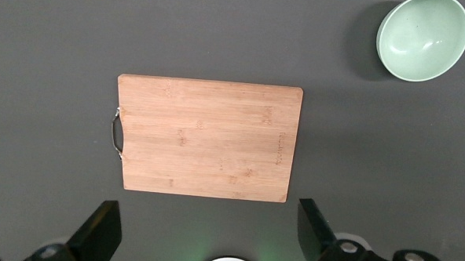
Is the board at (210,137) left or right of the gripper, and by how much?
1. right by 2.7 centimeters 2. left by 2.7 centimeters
2.

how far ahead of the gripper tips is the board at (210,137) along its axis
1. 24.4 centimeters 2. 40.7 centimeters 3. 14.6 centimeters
2.

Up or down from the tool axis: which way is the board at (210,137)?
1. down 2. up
1.

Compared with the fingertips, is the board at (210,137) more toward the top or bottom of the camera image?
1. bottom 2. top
2.

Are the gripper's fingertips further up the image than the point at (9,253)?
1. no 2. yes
2.

